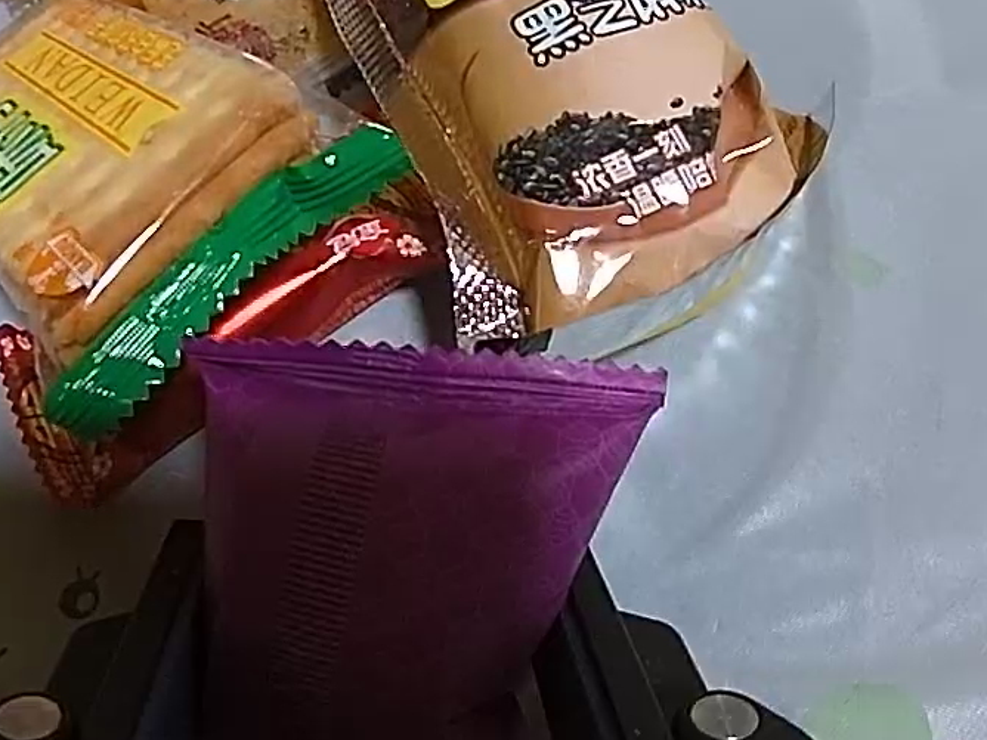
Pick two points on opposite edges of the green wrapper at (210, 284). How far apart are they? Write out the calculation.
Physical size ~ 6.2 cm
Endpoints: (52, 423), (389, 130)
Size in the image = sqrt((389 - 52)**2 + (423 - 130)**2) = 447 px
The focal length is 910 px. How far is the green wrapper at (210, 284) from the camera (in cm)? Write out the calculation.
Depth = focal length * physical size / size in the image = 910 * 6.2 / 447 = 12.6 cm
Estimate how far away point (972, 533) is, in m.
0.110
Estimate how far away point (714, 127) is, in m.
0.127
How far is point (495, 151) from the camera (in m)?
0.131
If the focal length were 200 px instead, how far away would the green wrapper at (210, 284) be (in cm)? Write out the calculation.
Depth = focal length * physical size / size in the image = 200 * 6.2 / 447 = 2.8 cm
